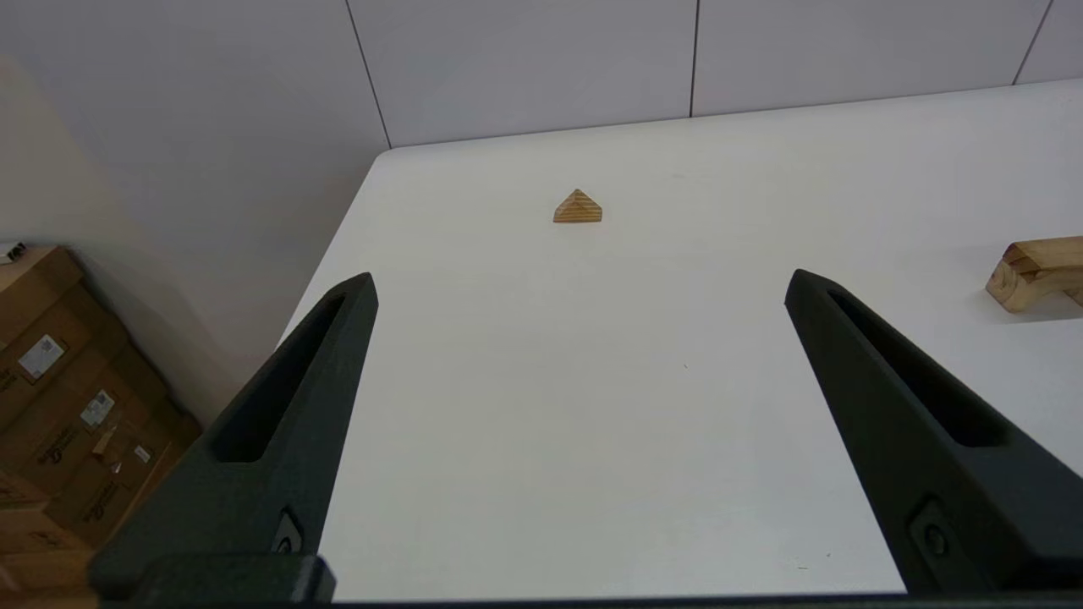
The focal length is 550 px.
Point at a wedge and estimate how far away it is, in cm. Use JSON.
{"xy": [579, 208], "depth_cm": 54.3}
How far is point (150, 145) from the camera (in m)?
0.732
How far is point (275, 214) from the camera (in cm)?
80.5
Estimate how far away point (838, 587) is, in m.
0.271
